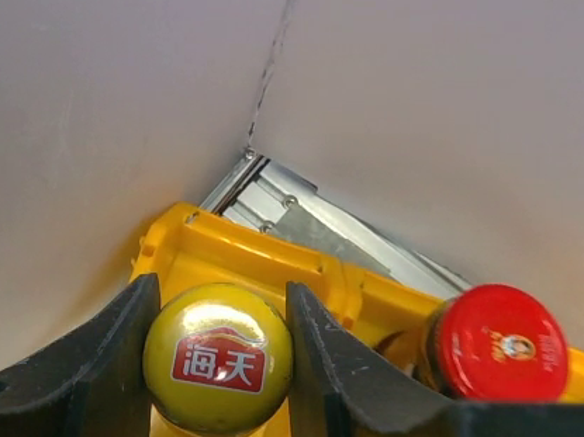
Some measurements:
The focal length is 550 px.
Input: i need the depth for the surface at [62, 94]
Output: 17 centimetres
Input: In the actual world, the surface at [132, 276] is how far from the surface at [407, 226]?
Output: 21 centimetres
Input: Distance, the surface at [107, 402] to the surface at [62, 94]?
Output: 12 centimetres
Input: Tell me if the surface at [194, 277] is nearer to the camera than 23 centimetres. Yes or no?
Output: no
